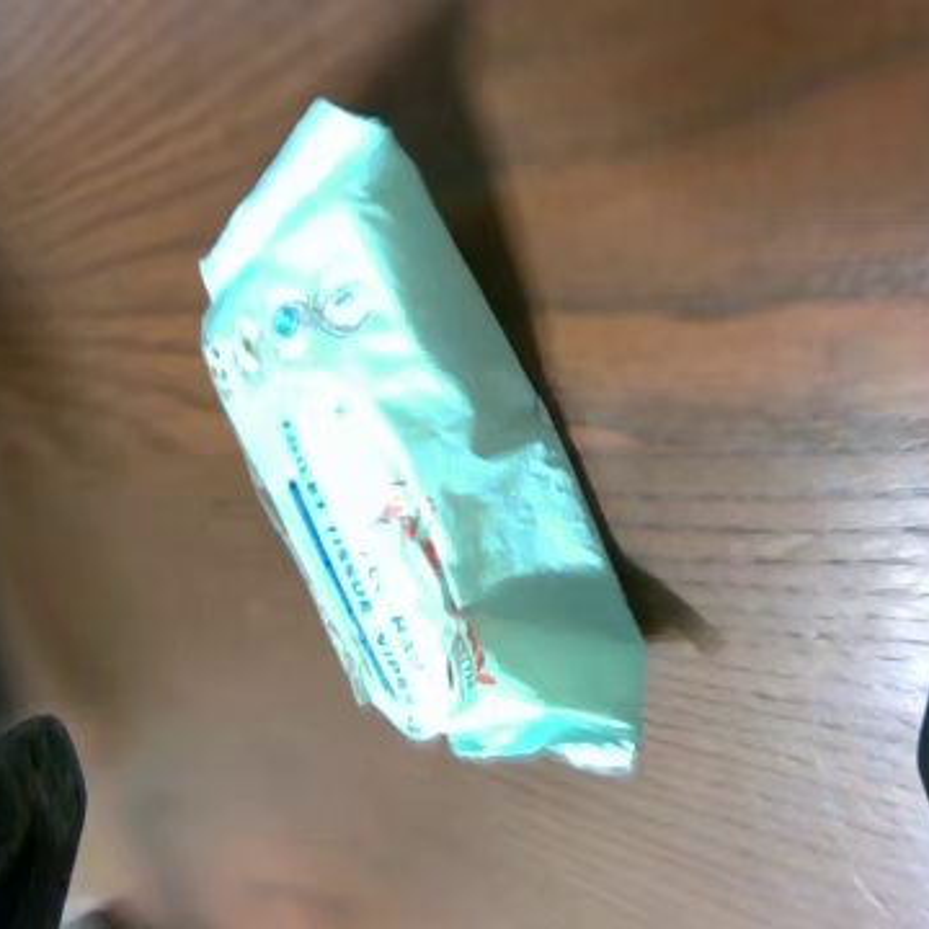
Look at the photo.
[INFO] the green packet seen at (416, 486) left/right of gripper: left
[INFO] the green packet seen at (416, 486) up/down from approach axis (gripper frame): 0.8 cm up
